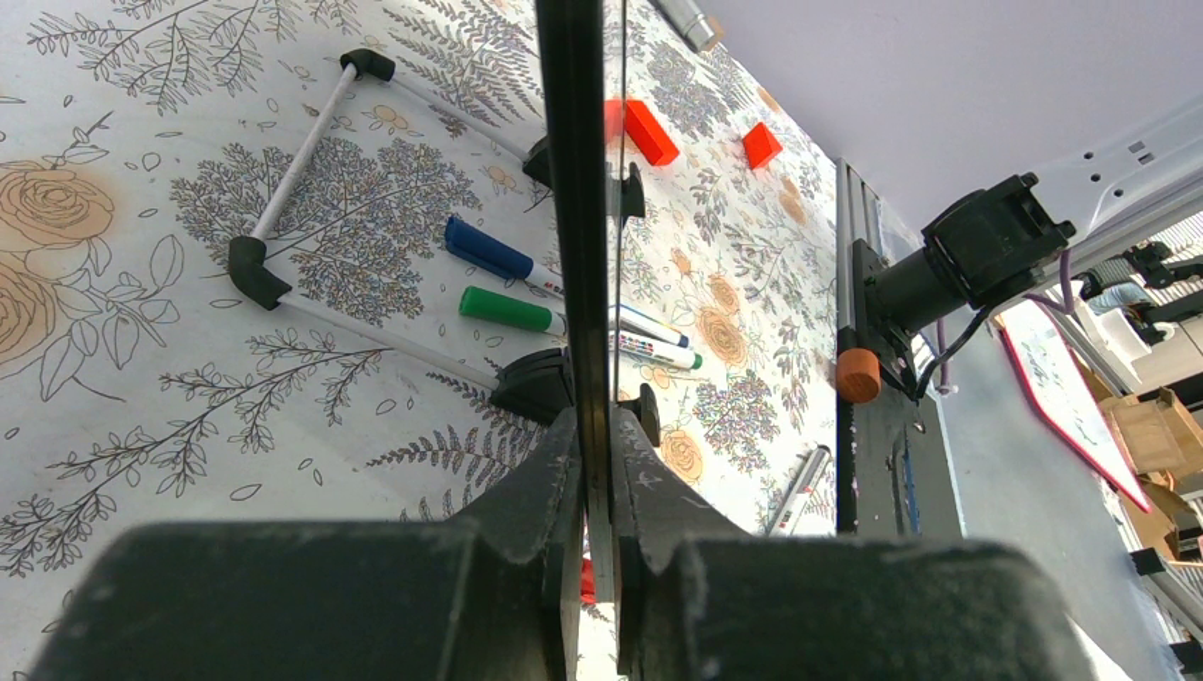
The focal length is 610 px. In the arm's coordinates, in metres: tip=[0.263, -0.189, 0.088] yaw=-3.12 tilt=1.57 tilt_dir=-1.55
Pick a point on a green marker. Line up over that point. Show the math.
Green marker: at (487, 305)
Spot straight below the gripper: (449, 534)
Error right in the picture ≈ -0.003 m
Error up in the picture ≈ 0.095 m
Picture right, in the arm's axes = (cos(yaw), sin(yaw)) = (cos(-3.12), sin(-3.12)) = (-1.000, -0.022)
Picture up, in the arm's axes = (-sin(yaw), cos(yaw)) = (0.022, -1.000)
Move = error right * picture right + error up * picture up = -0.003 * (-1.000, -0.022) + 0.095 * (0.022, -1.000) = (0.005, -0.095) m
New position = tip + move = (0.263, -0.189) + (0.005, -0.095) = (0.268, -0.284) m
Distance to move = sqrt(0.005^2 + (-0.095)^2) = 0.095 m
Lined up to begin with (within 0.02 m)? 0.095 >= 0.02, so no
